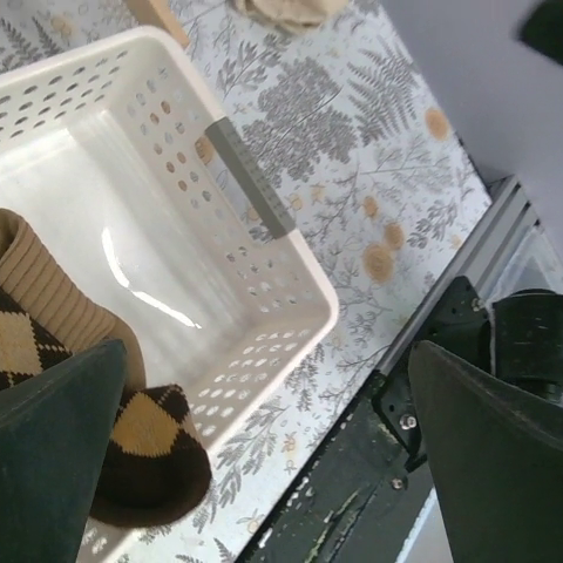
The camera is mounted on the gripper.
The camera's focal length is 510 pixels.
If you stood in front of the camera looking at it, would the basket @ (56,143) be on your right? Answer: Yes
The brown sock @ (154,483) would linger in the frame longest under a pan in which direction, left or right? Answer: Left
If a tag for the gripper must sit beside it facing the brown sock @ (154,483), should it go on the gripper's right or left side? Answer: Left
